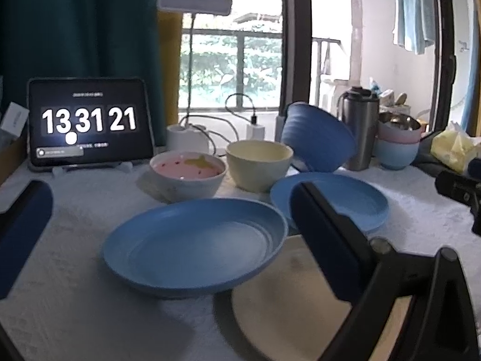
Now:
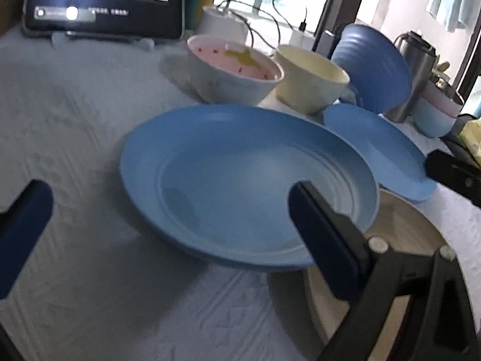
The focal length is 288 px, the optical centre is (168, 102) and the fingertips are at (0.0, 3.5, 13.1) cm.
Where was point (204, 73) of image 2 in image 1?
[163, 183]
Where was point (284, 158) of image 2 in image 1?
[225, 231]
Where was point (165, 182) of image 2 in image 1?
[136, 257]
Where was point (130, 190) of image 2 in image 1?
[108, 263]
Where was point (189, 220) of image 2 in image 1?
[153, 277]
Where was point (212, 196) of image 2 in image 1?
[169, 264]
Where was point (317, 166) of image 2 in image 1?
[253, 230]
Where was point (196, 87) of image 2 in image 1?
[163, 193]
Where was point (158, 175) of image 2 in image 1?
[131, 254]
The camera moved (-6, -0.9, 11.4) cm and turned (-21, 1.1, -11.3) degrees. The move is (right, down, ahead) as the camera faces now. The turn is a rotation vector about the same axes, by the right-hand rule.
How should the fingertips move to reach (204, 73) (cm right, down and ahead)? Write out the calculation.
Match in image 1: (163, 183)
Lens distortion: small
With the camera's turn undone = (163, 183) rotated by (21, -1.1, 11.3) degrees = (153, 73)
Shift in x = 153 - 204 = -51 px
Pixels from centre = 153 - 168 = -15 px
Depth = (focal length * move right - pixels from centre * move ahead) / shift = (288 * (-6) - (-15) * 11.4) / (-51) = (-1728 - (-171)) / (-51) = -1557 / (-51) = 30.5 cm
Right of the camera = (x - centre x) * depth / focal length = (204 - 168) * 30.5 / 288 = 3.8 cm
Down from the camera = (y - centre y) * depth / focal length = (73 - 102) * 30.5 / 288 = -3.1 cm
From the fingertips = (right, down, depth) - fingertips = (3.8, -3.1, 30.5) - (0.0, 3.5, 13.1) = (3.8, -6.6, 17.4) cm
Is that point where the fingertips would close? no
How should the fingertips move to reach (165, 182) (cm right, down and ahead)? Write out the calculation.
Match in image 1: (136, 257)
Lens distortion: too large to triangulate
Estimated depth ≈ 20.1 cm
Right of the camera = (x - centre x) * depth / focal length = (165 - 168) * 20.1 / 288 = -0.2 cm
Down from the camera = (y - centre y) * depth / focal length = (182 - 102) * 20.1 / 288 = 5.6 cm
From the fingertips = (right, down, depth) - fingertips = (-0.2, 5.6, 20.1) - (0.0, 3.5, 13.1) = (-0.2, 2.1, 7.0) cm
Is that point where the fingertips would close? no
